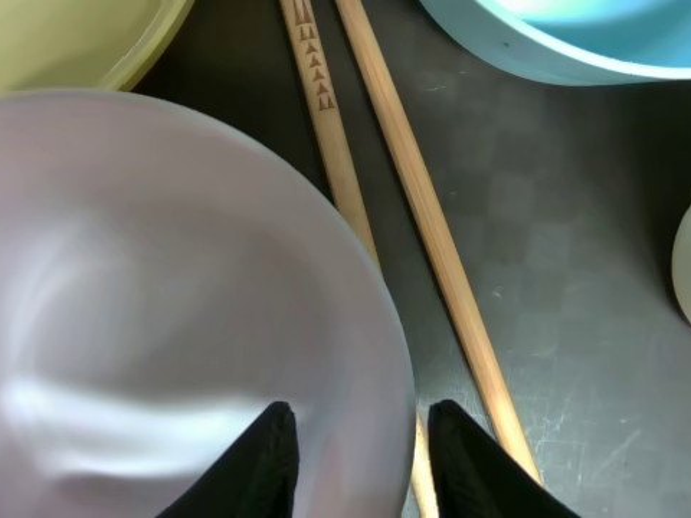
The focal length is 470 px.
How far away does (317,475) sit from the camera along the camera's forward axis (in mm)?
99

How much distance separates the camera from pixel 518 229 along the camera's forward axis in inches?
5.05

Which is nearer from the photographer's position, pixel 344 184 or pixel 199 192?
pixel 199 192

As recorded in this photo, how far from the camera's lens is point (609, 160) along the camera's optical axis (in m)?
0.13

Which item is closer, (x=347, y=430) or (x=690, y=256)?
(x=347, y=430)

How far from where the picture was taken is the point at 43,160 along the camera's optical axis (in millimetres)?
94

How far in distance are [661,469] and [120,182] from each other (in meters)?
0.16

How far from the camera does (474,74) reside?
12.5 cm

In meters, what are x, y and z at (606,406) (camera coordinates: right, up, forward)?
(0.075, -0.042, 0.131)

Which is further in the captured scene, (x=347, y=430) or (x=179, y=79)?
(x=179, y=79)

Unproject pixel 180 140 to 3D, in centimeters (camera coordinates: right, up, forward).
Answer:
(-3.2, 2.3, 9.0)

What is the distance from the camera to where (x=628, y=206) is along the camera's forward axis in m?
0.13

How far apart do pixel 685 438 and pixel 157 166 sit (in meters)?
0.16

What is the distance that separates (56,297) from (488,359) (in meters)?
0.11

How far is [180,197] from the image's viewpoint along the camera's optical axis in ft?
0.34

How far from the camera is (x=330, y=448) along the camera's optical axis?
0.324ft
